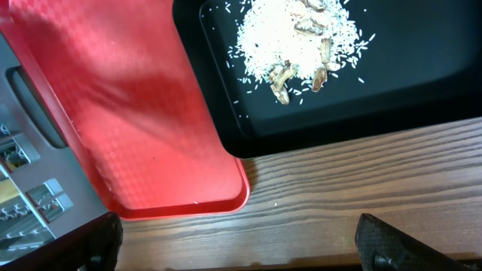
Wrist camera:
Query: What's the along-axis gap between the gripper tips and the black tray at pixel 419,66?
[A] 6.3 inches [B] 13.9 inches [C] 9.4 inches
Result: [A]
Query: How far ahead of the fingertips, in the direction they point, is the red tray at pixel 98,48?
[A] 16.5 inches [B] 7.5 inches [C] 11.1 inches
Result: [C]
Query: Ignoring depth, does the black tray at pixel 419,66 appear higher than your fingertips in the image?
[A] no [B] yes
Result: [B]
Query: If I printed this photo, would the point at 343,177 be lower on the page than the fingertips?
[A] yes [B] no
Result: [B]
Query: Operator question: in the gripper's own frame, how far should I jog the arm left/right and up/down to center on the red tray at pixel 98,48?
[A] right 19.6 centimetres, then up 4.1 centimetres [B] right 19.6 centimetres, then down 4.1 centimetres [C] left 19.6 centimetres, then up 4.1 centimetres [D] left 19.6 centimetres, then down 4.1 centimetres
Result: [C]
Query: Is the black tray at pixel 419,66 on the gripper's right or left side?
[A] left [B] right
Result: [B]
